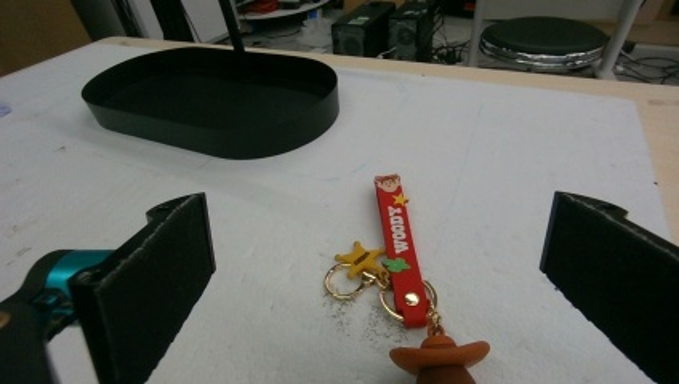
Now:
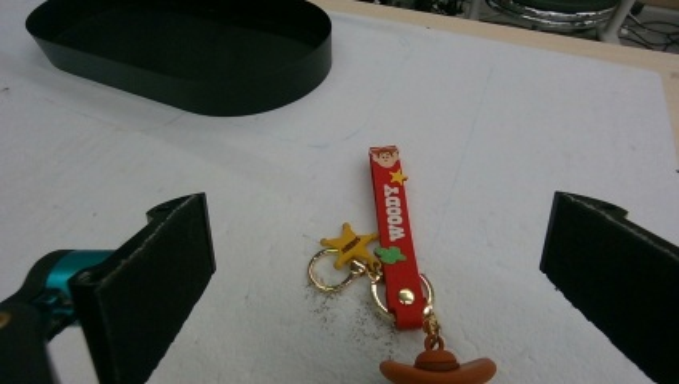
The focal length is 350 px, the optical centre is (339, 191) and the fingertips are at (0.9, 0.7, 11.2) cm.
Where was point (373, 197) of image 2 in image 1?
[380, 218]
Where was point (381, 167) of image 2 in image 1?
[385, 192]
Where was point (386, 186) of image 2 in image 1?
[390, 207]
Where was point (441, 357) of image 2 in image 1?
[442, 341]
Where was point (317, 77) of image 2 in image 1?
[327, 122]
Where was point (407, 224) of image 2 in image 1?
[410, 239]
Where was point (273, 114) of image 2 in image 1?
[289, 155]
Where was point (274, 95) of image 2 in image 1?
[290, 138]
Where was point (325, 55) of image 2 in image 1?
[333, 103]
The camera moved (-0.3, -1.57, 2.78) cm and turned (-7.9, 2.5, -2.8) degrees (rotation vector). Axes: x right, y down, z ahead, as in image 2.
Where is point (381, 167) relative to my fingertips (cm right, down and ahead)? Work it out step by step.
Match in image 1: (385, 192)
Lens distortion: small
Without the rotation = (385, 192) rotated by (7.9, -2.5, 2.8) degrees = (371, 145)
Disparity in y = 145 - 167 = -22 px
Pixels from centre = 145 - 191 = -46 px
Depth = (focal length · move down - pixels from centre · move ahead) / disparity = (350 · (-1.57) - (-46) · 2.78) / (-22) = (-549.5 - (-127.88)) / (-22) = -421.62 / (-22) = 19.2 cm
Right of the camera = (x - centre x) · depth / focal length = (381 - 339) · 19.2 / 350 = 2.3 cm
Down from the camera = (y - centre y) · depth / focal length = (167 - 191) · 19.2 / 350 = -1.3 cm
Offset = (right, down, depth) - fingertips = (2.3, -1.3, 19.2) - (0.9, 0.7, 11.2) = (1.4, -2.0, 8.0) cm
Between the fingers? no
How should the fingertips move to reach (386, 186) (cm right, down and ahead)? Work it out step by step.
Match in image 1: (390, 207)
Lens distortion: small
Without the rotation = (390, 207) rotated by (7.9, -2.5, 2.8) degrees = (375, 161)
Disparity in y = 161 - 186 = -25 px
Pixels from centre = 161 - 191 = -30 px
Depth = (focal length · move down - pixels from centre · move ahead) / disparity = (350 · (-1.57) - (-30) · 2.78) / (-25) = (-549.5 - (-83.4)) / (-25) = -466.1 / (-25) = 18.6 cm
Right of the camera = (x - centre x) · depth / focal length = (386 - 339) · 18.6 / 350 = 2.5 cm
Down from the camera = (y - centre y) · depth / focal length = (186 - 191) · 18.6 / 350 = -0.3 cm
Offset = (right, down, depth) - fingertips = (2.5, -0.3, 18.6) - (0.9, 0.7, 11.2) = (1.6, -1.0, 7.4) cm
Between the fingers? no
